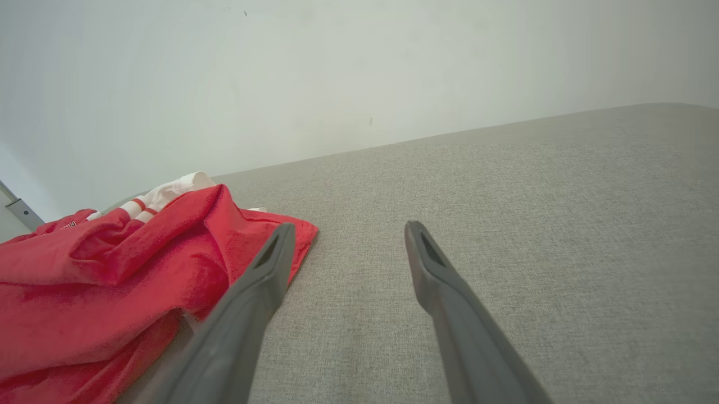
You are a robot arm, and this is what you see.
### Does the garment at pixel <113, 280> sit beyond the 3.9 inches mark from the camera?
Yes

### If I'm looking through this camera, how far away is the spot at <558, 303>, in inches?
6.4

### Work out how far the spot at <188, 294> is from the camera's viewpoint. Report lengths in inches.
7.3

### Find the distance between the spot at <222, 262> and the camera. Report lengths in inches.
7.9

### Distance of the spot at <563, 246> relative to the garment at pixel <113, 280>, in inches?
12.5

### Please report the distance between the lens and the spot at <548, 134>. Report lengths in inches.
13.2

